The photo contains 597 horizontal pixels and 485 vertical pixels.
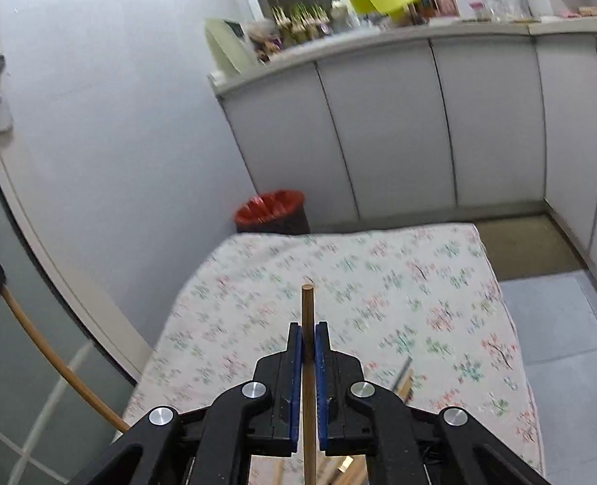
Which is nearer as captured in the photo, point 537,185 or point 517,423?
point 517,423

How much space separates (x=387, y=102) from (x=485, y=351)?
85.9 cm

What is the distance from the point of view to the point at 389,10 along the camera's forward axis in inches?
34.56

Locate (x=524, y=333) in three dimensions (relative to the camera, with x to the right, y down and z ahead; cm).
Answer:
(59.5, 23.2, 58.8)

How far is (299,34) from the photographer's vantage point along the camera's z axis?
4.280 feet

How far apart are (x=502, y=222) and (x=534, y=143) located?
0.357 meters

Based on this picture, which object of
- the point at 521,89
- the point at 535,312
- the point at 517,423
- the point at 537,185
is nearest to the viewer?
the point at 517,423

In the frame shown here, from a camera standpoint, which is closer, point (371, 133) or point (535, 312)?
point (535, 312)

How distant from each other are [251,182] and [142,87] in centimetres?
62.3

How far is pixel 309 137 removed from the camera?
1.057 meters

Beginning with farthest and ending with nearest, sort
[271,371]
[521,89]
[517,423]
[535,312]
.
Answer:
[521,89]
[535,312]
[517,423]
[271,371]

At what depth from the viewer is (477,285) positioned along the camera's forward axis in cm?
41.0

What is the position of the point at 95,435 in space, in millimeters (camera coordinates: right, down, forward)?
(-367, 332, 350)

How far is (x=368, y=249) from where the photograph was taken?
1.922 ft

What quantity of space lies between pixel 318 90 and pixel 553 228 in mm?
1042

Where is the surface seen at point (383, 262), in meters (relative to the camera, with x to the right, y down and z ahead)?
(0.158, 0.037, 0.539)

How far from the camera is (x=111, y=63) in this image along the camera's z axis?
1.897 ft

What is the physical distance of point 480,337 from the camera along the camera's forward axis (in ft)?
1.100

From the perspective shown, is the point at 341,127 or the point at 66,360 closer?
the point at 66,360

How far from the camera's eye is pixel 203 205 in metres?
0.932

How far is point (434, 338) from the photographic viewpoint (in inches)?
14.42

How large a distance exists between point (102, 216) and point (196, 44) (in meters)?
0.779

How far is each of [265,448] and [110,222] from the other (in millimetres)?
698
